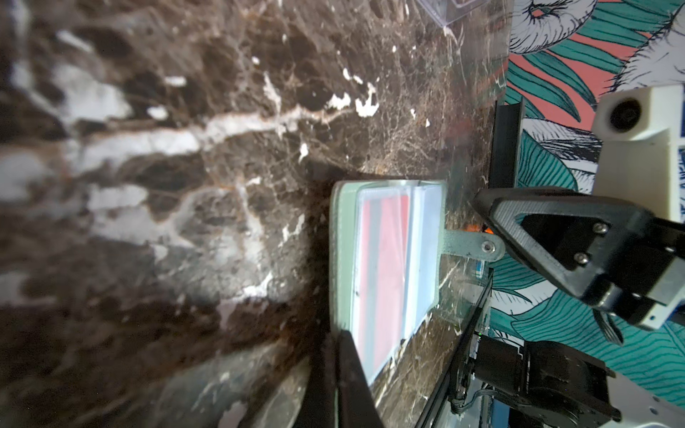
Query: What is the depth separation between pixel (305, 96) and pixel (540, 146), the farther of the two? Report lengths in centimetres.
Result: It's 47.0 centimeters deeper.
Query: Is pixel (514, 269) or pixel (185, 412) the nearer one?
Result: The closer one is pixel (185, 412).
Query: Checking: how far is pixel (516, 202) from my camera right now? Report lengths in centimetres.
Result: Looks like 16.4 centimeters.
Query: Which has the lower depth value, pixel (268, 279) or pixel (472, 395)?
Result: The nearer one is pixel (268, 279).
